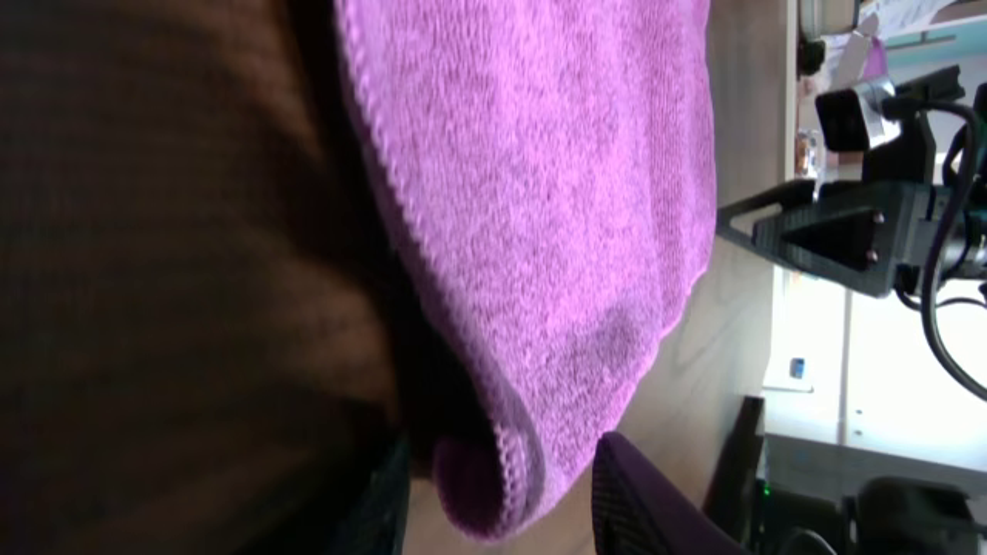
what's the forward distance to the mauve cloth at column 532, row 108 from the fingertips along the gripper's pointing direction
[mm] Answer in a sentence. Measured along the approach axis, the fingertips are short of the mauve cloth at column 532, row 108 by 72 millimetres.
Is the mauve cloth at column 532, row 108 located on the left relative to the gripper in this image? Nope
